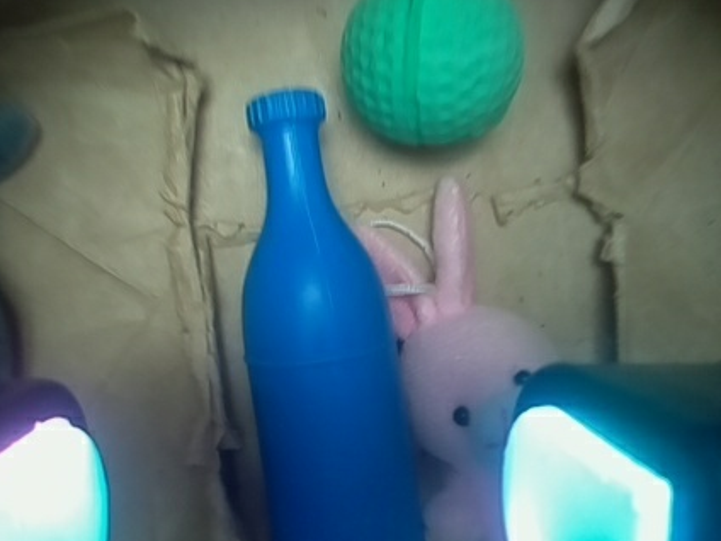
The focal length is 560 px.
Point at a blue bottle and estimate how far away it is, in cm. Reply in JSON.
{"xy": [349, 536], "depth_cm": 11.3}
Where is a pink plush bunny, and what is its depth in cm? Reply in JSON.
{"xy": [470, 356], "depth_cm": 12.5}
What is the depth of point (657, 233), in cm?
14.9
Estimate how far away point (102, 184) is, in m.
0.142
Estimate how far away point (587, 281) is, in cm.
14.9
